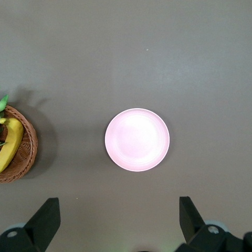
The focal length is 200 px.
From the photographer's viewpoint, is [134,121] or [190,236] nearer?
[190,236]

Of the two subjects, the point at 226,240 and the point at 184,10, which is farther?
the point at 184,10

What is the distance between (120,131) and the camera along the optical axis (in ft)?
2.058

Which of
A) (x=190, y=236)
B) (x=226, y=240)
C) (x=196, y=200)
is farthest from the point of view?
(x=196, y=200)

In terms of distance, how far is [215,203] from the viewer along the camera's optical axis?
656 millimetres

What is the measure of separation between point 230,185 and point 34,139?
0.626 m

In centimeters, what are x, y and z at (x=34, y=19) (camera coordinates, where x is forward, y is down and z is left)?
(60.5, -31.6, 27.0)

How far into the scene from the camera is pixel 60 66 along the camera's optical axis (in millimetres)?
621

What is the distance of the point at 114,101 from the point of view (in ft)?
2.056

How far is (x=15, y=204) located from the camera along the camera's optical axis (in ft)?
2.292

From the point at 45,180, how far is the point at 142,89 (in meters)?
0.434

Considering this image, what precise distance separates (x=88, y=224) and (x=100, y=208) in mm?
77

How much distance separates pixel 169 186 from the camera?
25.82 inches

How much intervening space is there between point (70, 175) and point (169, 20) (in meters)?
0.567

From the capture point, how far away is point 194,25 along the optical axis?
58.1 cm

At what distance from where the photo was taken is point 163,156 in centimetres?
61.8

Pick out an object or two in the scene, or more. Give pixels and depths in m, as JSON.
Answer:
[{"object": "pink plate", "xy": [137, 139], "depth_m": 0.629}]

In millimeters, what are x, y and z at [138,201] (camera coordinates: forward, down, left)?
(670, 252, -41)
